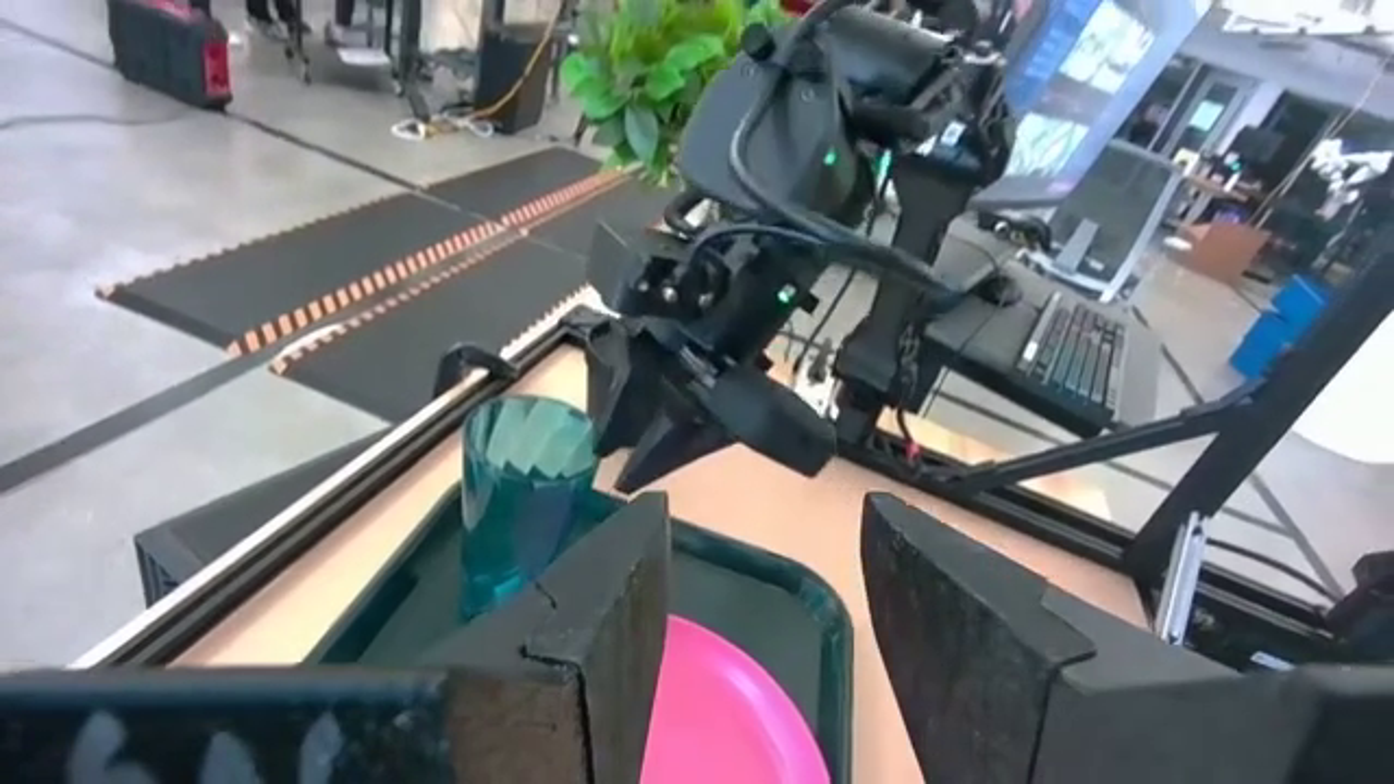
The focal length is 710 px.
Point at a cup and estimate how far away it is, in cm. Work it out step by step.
Location: (534, 512)
Opposite edges: (465, 508), (580, 508)
Size in the image = 580 - 465 = 115 px
Real size ≈ 7.7 cm
Distance = focal length × real size / size in the image = 710 × 7.7 / 115 = 47.5 cm
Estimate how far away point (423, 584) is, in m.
0.56
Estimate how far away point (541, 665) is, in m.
0.06
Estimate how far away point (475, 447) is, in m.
0.47
